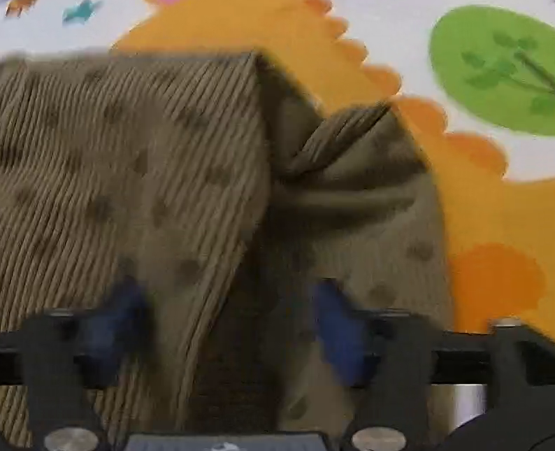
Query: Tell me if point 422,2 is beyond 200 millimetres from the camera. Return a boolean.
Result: true
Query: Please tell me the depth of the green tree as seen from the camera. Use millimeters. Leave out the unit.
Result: 297
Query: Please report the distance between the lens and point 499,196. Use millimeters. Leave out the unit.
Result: 227
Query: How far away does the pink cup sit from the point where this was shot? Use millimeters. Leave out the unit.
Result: pink cup not found
